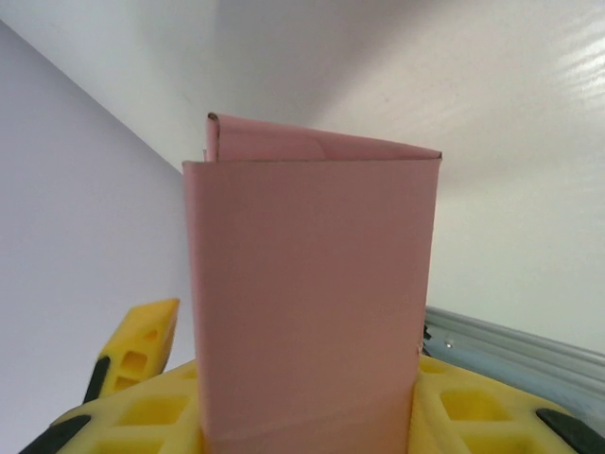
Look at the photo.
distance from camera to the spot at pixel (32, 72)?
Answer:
0.627m
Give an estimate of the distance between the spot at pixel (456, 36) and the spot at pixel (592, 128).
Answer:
0.053m
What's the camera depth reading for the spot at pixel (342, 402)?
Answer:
0.065m
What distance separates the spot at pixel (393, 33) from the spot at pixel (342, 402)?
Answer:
0.129m
